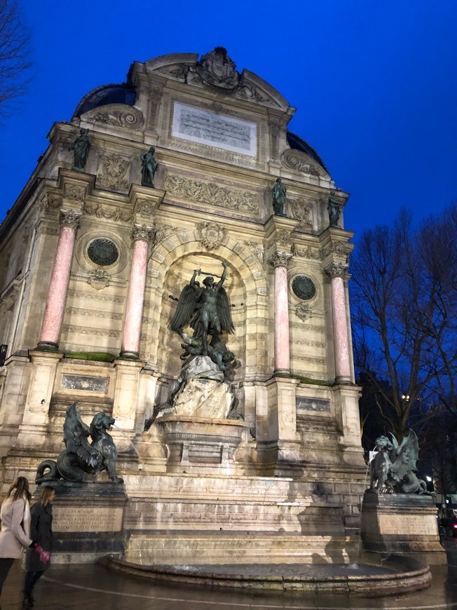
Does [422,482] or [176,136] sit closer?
[422,482]

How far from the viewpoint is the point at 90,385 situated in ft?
49.2

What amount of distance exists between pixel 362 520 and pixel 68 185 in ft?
45.4

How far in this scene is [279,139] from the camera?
71.4 feet

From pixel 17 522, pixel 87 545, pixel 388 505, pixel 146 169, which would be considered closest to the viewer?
pixel 17 522

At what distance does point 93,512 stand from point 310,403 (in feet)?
34.3

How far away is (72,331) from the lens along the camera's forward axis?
1574 cm

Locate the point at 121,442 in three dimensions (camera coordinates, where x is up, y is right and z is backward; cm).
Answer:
(-418, -324, -1420)

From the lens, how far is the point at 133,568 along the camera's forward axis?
6.99 m

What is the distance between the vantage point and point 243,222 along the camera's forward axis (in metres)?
19.3

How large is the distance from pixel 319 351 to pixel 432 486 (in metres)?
14.3

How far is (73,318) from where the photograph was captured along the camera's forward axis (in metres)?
15.9

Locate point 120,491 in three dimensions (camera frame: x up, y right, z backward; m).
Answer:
(-3.62, -2.08, -9.06)

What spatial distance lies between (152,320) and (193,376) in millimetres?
2577

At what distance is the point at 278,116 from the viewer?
72.0 feet

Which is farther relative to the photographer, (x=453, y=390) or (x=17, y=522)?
(x=453, y=390)

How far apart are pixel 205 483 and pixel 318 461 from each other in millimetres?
5220

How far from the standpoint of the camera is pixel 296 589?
6121mm

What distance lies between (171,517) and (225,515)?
1245 millimetres

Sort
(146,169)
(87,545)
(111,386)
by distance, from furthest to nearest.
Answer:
(146,169), (111,386), (87,545)

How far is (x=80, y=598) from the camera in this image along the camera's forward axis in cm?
563

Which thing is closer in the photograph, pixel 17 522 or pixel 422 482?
pixel 17 522

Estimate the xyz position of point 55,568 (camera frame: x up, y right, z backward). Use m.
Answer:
(-4.27, -2.81, -7.58)
